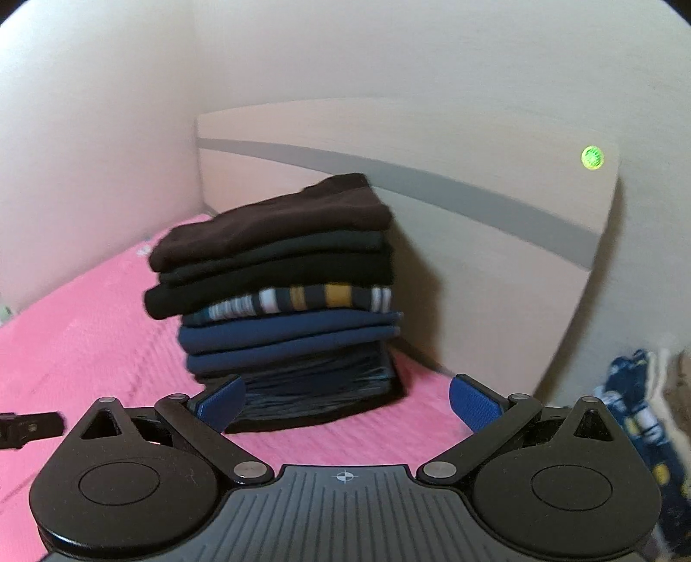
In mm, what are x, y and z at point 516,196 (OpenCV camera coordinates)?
(200, -123, 340)

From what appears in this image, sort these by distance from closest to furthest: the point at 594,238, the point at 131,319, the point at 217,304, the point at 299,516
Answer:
the point at 299,516
the point at 594,238
the point at 217,304
the point at 131,319

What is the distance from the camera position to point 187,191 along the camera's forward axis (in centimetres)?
128.9

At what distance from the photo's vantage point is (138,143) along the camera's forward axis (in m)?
1.018

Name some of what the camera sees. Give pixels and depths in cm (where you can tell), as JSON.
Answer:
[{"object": "green round sticker", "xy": [593, 157]}, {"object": "blanket", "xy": [87, 337], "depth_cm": 75.8}]

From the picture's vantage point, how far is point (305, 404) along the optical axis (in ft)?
1.666

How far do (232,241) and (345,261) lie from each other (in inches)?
5.40

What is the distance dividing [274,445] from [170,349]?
39.3cm

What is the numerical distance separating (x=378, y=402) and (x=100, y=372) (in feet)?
2.351

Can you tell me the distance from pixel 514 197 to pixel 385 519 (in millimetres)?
388

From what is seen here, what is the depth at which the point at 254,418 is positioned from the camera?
509 millimetres

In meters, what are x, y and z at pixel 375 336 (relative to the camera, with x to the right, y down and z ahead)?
(0.033, 0.050, 0.428)

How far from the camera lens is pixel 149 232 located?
1.246 metres

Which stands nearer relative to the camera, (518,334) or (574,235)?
(574,235)

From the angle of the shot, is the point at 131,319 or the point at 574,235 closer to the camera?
the point at 574,235

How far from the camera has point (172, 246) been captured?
1.157 ft

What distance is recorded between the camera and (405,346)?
2.105 feet

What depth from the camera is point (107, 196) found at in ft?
3.361
